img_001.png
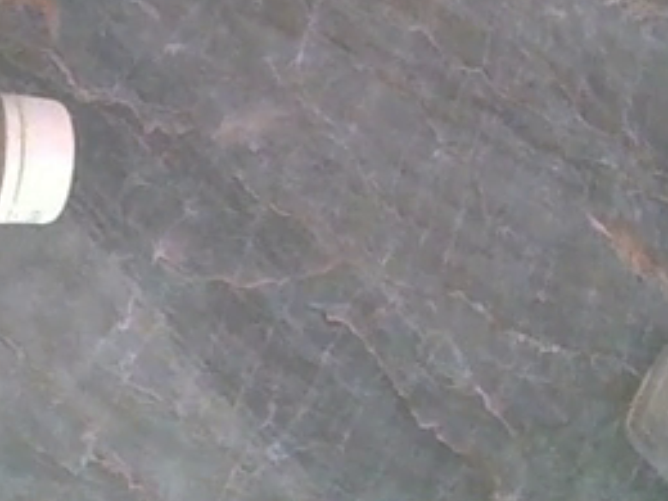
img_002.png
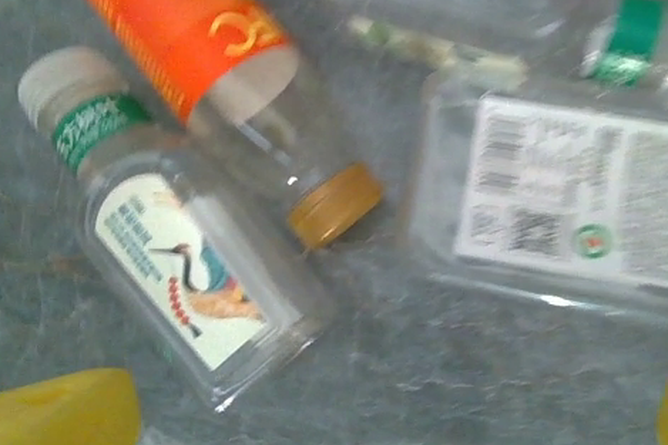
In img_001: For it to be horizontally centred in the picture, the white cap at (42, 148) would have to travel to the right.
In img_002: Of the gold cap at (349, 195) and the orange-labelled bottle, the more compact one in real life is the gold cap.
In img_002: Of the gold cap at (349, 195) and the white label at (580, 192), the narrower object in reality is the gold cap.
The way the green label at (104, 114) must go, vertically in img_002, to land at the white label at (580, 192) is down.
